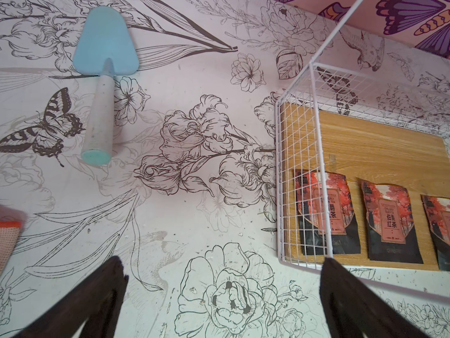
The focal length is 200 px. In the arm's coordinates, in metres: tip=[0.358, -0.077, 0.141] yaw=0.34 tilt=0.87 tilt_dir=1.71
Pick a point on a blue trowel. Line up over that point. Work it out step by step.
Blue trowel: pixel (103, 56)
Spot straight below the gripper: (194, 252)
Offset right in the picture ≈ -0.124 m
Offset up in the picture ≈ 0.207 m
Picture right, in the arm's axes = (cos(yaw), sin(yaw)) = (cos(0.34), sin(0.34)) = (0.943, 0.333)
Picture up, in the arm's axes = (-sin(yaw), cos(yaw)) = (-0.333, 0.943)
Move = offset right · picture right + offset up · picture up = -0.124 · (0.943, 0.333) + 0.207 · (-0.333, 0.943) = (-0.186, 0.154) m
New position = tip + move = (0.358, -0.077) + (-0.186, 0.154) = (0.172, 0.077) m
Length of the move = √((-0.186)² + 0.154²) = 0.241 m
Lined up to begin with (within 0.02 m)? 0.241 ≥ 0.02, so no
